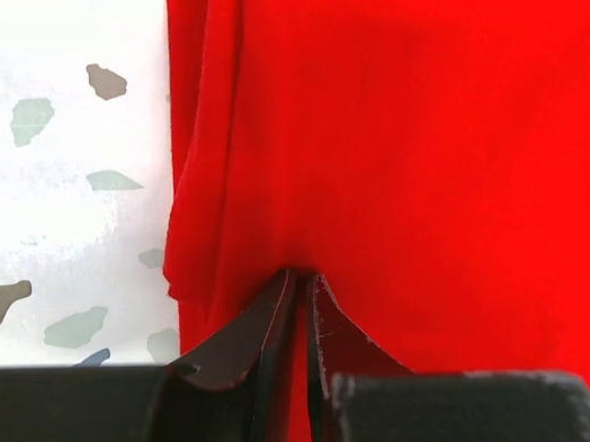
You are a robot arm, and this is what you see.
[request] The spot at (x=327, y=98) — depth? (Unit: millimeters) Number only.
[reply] 132
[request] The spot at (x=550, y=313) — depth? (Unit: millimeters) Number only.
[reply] 169
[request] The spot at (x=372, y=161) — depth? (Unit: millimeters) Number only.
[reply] 139
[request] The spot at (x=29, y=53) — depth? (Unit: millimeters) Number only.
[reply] 120
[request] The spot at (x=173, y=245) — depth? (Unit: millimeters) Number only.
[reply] 135
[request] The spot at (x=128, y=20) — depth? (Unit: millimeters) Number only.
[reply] 123
